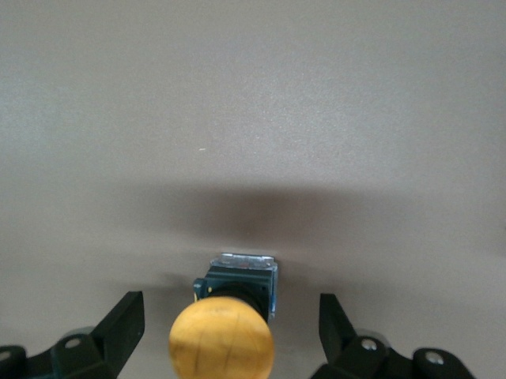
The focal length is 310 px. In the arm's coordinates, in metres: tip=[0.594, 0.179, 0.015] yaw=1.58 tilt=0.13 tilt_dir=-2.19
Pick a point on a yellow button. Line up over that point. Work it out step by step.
Yellow button: pixel (225, 335)
Spot straight below the gripper: (234, 301)
Offset right in the picture ≈ 0.007 m (measured parallel to the ground, though from here the point appears left of the landing spot)
Offset up in the picture ≈ 0.011 m (measured parallel to the ground, though from here the point appears below the landing spot)
Picture right, in the arm's axes = (cos(yaw), sin(yaw)) = (cos(1.58), sin(1.58)) = (-0.009, 1.000)
Picture up, in the arm's axes = (-sin(yaw), cos(yaw)) = (-1.000, -0.009)
Move = offset right * picture right + offset up * picture up = 0.007 * (-0.009, 1.000) + 0.011 * (-1.000, -0.009) = (-0.011, 0.007) m
Goal = tip + move = (0.594, 0.179) + (-0.011, 0.007) = (0.583, 0.186) m
Length of the move = sqrt((-0.011)^2 + 0.007^2) = 0.013 m
Lined up to begin with (within 0.02 m)? 0.013 < 0.02, so yes
